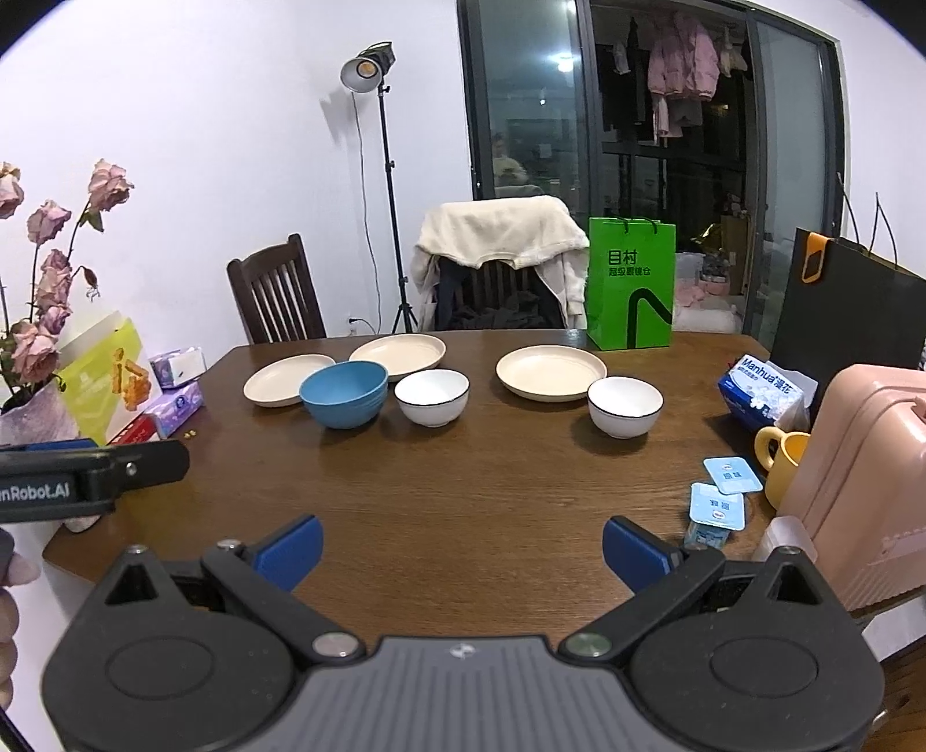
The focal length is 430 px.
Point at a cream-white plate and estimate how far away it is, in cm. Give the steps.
Pixel: (541, 372)
Edges: (496, 373), (606, 373)
Size in pixels = 606 − 496 = 110 px
Physical size ≈ 19.9 cm
Depth = focal length × physical size / size in pixels = 430 × 19.9 / 110 = 77.8 cm
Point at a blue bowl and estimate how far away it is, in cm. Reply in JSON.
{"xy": [329, 387], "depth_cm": 72.3}
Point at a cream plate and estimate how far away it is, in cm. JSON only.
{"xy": [275, 384], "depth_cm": 83.1}
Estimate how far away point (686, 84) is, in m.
1.908
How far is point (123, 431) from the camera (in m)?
0.628
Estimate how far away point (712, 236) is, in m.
3.372
